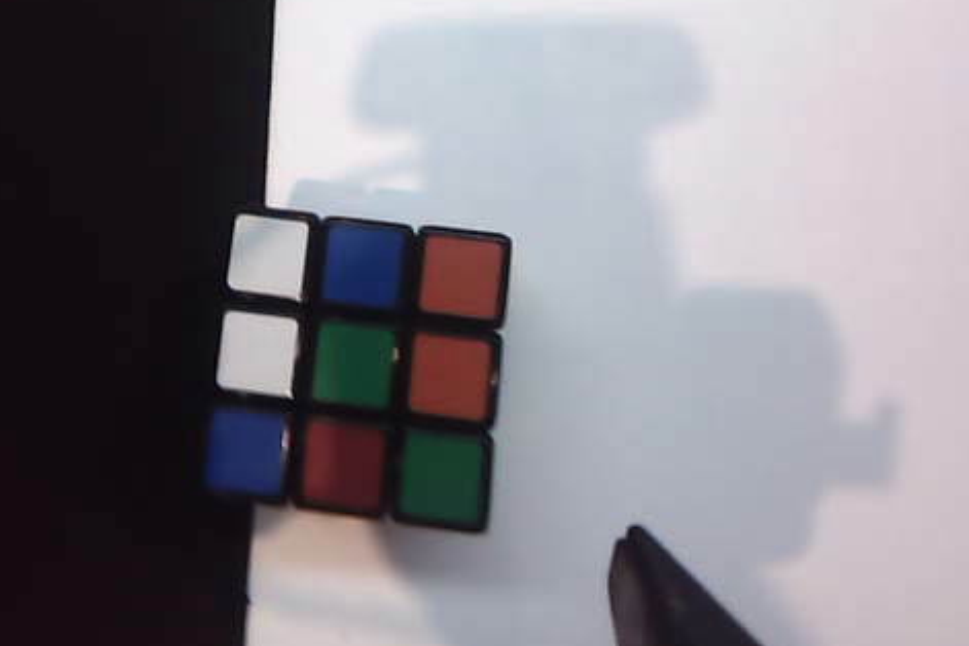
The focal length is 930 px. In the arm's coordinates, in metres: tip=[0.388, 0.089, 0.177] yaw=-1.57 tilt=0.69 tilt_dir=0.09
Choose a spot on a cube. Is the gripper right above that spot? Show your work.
Cube: pixel (359, 367)
Going straight down, the gripper lands at: (346, 451)
Offset right in the picture: about 0.002 m
Offset up in the picture: about 0.016 m
Picture right, in the arm's axes = (cos(yaw), sin(yaw)) = (cos(-1.57), sin(-1.57)) = (0.001, -1.000)
Picture up, in the arm's axes = (-sin(yaw), cos(yaw)) = (1.000, 0.001)
Move = offset right * picture right + offset up * picture up = 0.002 * (0.001, -1.000) + 0.016 * (1.000, 0.001) = (0.016, -0.002) m
Target = tip + move = (0.388, 0.089) + (0.016, -0.002) = (0.404, 0.087) m
Length of the move = sqrt(0.016^2 + (-0.002)^2) = 0.016 m
Lined up (within 0.02 m)? 0.016 < 0.02, so yes
